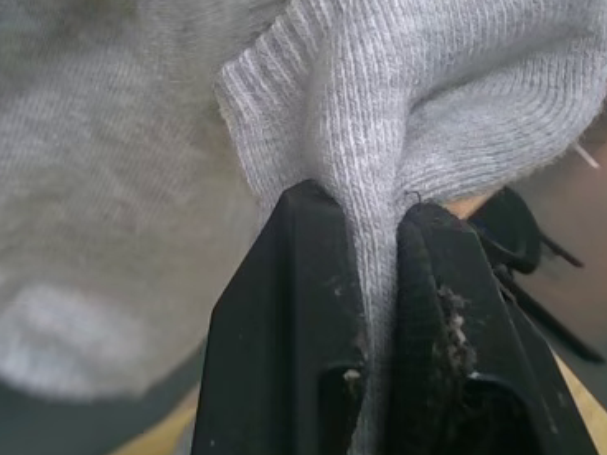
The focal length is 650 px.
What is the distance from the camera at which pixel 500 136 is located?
0.10 metres

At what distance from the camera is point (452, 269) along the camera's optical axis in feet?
0.25

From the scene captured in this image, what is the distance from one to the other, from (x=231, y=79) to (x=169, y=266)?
0.07m

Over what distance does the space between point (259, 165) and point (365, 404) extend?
1.79 inches

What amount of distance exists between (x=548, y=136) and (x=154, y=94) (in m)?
0.08

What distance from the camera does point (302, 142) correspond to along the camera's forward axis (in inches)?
4.00

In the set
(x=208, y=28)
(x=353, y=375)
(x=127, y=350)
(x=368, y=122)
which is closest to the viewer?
(x=353, y=375)

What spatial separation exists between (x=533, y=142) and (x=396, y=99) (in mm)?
29

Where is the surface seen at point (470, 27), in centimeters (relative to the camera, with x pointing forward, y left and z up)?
(9.8, -2.5, 3.1)

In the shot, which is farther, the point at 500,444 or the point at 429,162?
the point at 429,162

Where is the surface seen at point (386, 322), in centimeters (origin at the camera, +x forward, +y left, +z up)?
(8.1, -1.0, -1.1)

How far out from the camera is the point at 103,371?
0.593ft

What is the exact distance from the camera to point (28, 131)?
0.14 meters

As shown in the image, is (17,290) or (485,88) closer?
(485,88)

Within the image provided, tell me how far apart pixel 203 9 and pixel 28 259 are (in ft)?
0.27

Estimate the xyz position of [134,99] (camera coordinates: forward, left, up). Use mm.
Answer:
(138, 36, 27)

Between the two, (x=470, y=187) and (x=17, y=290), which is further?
(x=17, y=290)

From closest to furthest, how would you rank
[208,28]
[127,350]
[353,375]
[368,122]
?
[353,375]
[368,122]
[208,28]
[127,350]

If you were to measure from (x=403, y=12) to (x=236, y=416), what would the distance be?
61mm

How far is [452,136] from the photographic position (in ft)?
0.34

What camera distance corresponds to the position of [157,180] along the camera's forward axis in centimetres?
14.4

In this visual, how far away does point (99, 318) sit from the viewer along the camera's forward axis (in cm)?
17.4

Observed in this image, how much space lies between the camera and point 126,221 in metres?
0.15
